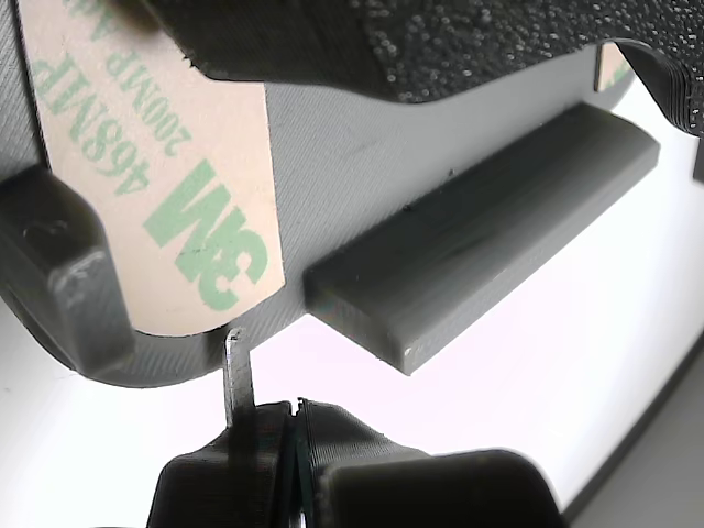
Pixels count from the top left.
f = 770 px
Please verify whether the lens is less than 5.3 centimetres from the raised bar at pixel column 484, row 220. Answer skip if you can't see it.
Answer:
No.
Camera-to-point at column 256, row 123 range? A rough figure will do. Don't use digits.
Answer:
Ten centimetres.
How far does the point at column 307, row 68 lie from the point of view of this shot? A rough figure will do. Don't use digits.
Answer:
Six centimetres.
